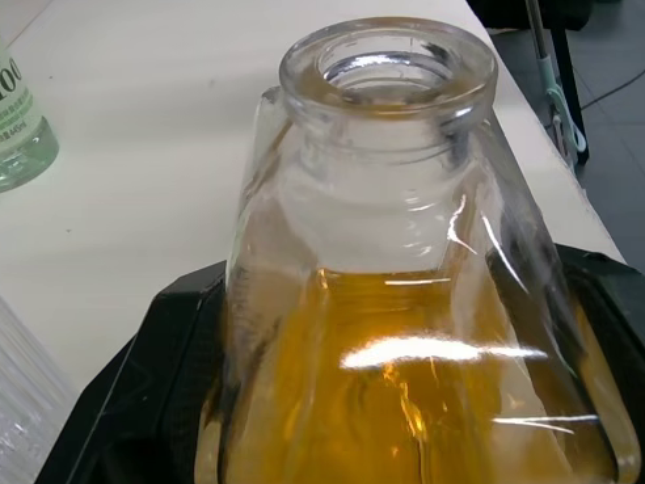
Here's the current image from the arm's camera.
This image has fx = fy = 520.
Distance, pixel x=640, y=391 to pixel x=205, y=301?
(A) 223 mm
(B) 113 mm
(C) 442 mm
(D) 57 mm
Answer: D
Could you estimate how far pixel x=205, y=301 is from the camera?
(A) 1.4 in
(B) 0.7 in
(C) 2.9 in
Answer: C
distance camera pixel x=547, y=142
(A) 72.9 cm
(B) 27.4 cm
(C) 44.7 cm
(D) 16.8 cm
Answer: B
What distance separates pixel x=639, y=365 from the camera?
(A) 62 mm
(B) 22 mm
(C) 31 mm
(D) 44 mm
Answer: A
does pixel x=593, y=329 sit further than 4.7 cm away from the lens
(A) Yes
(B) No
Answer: A
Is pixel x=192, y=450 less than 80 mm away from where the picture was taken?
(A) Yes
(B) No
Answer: A
